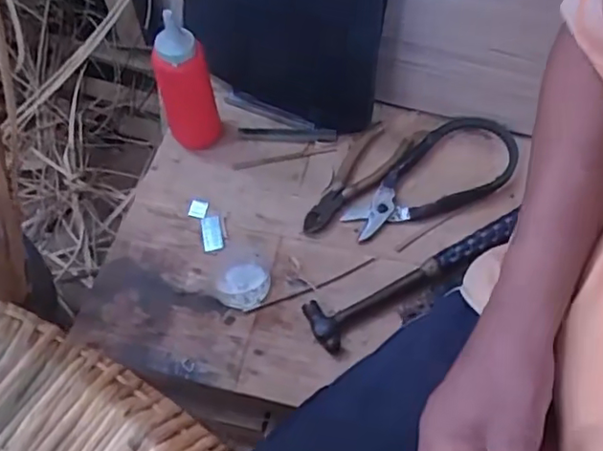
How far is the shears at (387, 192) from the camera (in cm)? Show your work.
Opposite edges: (339, 218), (516, 142)
Physical size parallel to the image plane ~ 21.5 cm
Size in the image = sqrt((516 - 339)**2 + (218 - 142)**2) = 193 px
Focal length ~ 590 px
Distance from the camera = focal length * physical size / size in the image = 590 * 21.5 / 193 = 65.7 cm
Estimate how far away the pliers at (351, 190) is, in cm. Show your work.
Opposite edges: (406, 136), (315, 235)
Physical size parallel to the image plane ~ 14.8 cm
Size in the image = sqrt((406 - 315)**2 + (235 - 136)**2) = 134 px
Distance from the camera = focal length * physical size / size in the image = 590 * 14.8 / 134 = 65.2 cm
